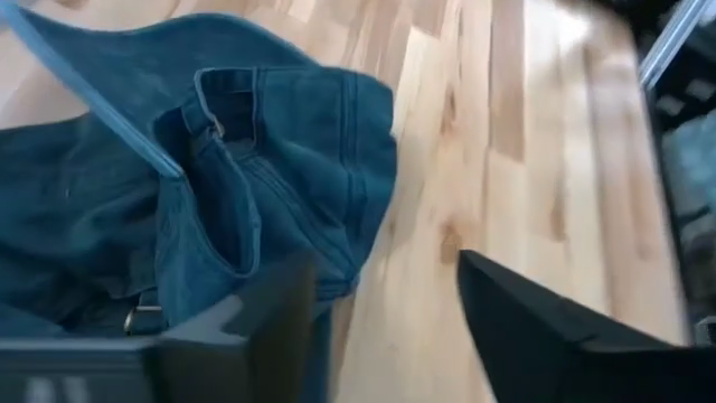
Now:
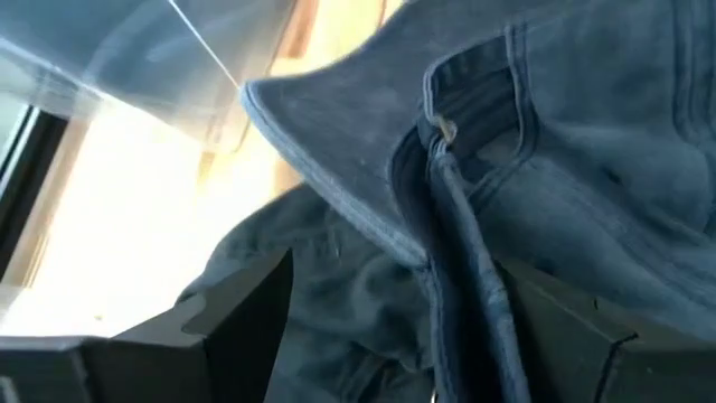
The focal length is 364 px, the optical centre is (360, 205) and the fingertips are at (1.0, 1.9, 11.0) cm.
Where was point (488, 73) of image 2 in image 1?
[236, 92]
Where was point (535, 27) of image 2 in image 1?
[272, 72]
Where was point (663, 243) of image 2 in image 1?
[319, 223]
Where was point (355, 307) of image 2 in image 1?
[74, 237]
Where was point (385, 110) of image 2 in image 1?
[152, 86]
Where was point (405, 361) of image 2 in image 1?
[114, 287]
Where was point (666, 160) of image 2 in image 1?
[331, 174]
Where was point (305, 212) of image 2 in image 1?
[40, 151]
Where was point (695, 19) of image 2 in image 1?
[349, 95]
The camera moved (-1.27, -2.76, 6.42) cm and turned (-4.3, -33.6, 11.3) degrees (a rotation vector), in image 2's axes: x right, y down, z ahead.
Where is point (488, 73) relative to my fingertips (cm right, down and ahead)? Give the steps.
Match in image 1: (236, 92)
Lens distortion: small
With the camera's turn undone = (236, 92) rotated by (4.3, 33.6, -11.3) degrees = (432, 71)
Shift in x = 432 - 488 = -56 px
Pixels from centre = 432 - 360 = 72 px
Depth = (focal length × move right - pixels from centre × move ahead) / shift = (364 × (-1.27) - 72 × 6.42) / (-56) = (-462.28 - 462.24) / (-56) = -924.52 / (-56) = 16.5 cm
Right of the camera = (x - centre x) × depth / focal length = (488 - 360) × 16.5 / 364 = 5.8 cm
Down from the camera = (y - centre y) × depth / focal length = (73 - 205) × 16.5 / 364 = -6.0 cm
Offset = (right, down, depth) - fingertips = (5.8, -6.0, 16.5) - (1.0, 1.9, 11.0) = (4.8, -7.9, 5.5) cm
Between the fingers? no
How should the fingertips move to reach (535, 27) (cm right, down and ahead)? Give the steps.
Match in image 1: (272, 72)
Lens distortion: small
With the camera's turn undone = (272, 72) rotated by (4.3, 33.6, -11.3) degrees = (462, 37)
Shift in x = 462 - 535 = -73 px
Pixels from centre = 462 - 360 = 102 px
Depth = (focal length × move right - pixels from centre × move ahead) / shift = (364 × (-1.27) - 102 × 6.42) / (-73) = (-462.28 - 654.84) / (-73) = -1117.12 / (-73) = 15.3 cm
Right of the camera = (x - centre x) × depth / focal length = (535 - 360) × 15.3 / 364 = 7.4 cm
Down from the camera = (y - centre y) × depth / focal length = (27 - 205) × 15.3 / 364 = -7.5 cm
Offset = (right, down, depth) - fingertips = (7.4, -7.5, 15.3) - (1.0, 1.9, 11.0) = (6.4, -9.4, 4.3) cm
Between the fingers? no
